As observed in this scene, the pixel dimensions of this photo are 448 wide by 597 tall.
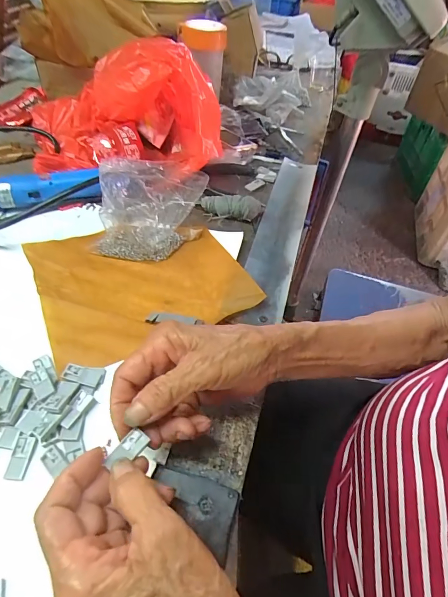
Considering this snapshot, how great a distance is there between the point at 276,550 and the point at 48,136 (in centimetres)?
61.5

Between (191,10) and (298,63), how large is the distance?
23.8 cm

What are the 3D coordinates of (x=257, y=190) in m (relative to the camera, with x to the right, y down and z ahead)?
(0.048, -0.155, 0.516)

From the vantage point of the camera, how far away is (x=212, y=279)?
1.239 ft

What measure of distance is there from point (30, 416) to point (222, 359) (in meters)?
0.155

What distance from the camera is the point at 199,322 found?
1.112ft

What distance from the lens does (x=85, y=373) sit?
0.946 feet

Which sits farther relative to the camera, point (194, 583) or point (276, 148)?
point (276, 148)

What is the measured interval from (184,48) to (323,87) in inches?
17.88

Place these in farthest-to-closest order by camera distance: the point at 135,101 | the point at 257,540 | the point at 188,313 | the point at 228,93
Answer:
the point at 228,93 > the point at 135,101 > the point at 257,540 > the point at 188,313

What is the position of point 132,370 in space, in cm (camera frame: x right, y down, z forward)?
(-5.9, 4.6, 23.3)

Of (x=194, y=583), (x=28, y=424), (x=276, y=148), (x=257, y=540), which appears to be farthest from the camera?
(x=276, y=148)

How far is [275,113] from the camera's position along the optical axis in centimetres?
67.4

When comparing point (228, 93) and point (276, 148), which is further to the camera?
point (228, 93)

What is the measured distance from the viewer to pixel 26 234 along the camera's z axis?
0.416m

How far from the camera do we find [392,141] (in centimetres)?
235.1

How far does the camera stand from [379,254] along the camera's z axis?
1518 millimetres

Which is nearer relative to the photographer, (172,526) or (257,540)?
(172,526)

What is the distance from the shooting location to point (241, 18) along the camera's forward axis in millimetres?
701

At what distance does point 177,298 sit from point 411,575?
27.0 cm

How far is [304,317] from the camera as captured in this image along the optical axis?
1212 millimetres

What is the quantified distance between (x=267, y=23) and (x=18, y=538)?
1.513 m

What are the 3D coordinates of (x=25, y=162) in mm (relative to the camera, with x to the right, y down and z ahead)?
(-295, -203, 536)
